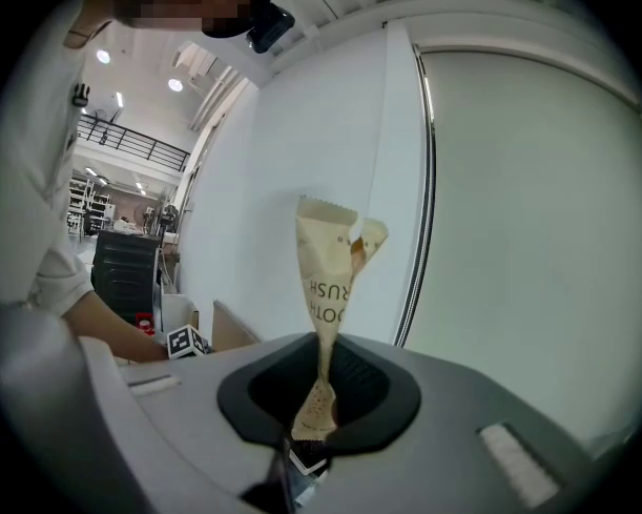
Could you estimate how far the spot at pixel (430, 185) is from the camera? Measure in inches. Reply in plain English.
The camera is separated from the spot at pixel (430, 185) by 16.1 in.
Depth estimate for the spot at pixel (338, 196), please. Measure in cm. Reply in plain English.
In camera coordinates, the spot at pixel (338, 196) has a depth of 38.5 cm.
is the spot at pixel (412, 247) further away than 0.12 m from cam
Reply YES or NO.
YES
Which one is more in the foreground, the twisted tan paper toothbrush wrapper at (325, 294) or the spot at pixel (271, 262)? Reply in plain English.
Between the spot at pixel (271, 262) and the twisted tan paper toothbrush wrapper at (325, 294), the nearer to the camera turns out to be the twisted tan paper toothbrush wrapper at (325, 294).
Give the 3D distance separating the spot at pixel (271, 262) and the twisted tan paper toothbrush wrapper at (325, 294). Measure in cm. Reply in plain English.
In the real scene, the spot at pixel (271, 262) and the twisted tan paper toothbrush wrapper at (325, 294) are separated by 42.4 cm, point to point.
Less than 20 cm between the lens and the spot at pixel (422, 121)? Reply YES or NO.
NO
